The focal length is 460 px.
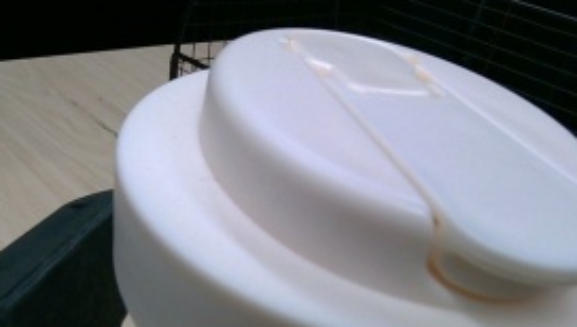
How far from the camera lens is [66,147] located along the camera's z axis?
0.362 meters

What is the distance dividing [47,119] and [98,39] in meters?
0.912

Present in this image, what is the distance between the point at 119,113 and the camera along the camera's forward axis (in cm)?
42.5

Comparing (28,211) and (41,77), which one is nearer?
(28,211)

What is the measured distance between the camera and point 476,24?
1.542 m

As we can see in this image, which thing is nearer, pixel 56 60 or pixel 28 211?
pixel 28 211

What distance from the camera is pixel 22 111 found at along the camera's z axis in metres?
0.397

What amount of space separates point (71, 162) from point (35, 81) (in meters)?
0.151

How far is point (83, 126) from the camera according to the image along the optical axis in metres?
0.396

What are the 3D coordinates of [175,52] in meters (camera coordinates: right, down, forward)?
(-0.074, -0.073, 0.307)

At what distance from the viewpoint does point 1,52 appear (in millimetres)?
1069

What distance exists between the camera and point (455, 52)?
1.597m

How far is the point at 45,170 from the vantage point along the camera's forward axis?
1.092 ft

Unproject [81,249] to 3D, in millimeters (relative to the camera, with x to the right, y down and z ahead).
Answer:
(-31, 13, 71)

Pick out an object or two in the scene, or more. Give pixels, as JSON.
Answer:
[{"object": "lid", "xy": [389, 224]}]

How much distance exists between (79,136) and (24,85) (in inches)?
4.31
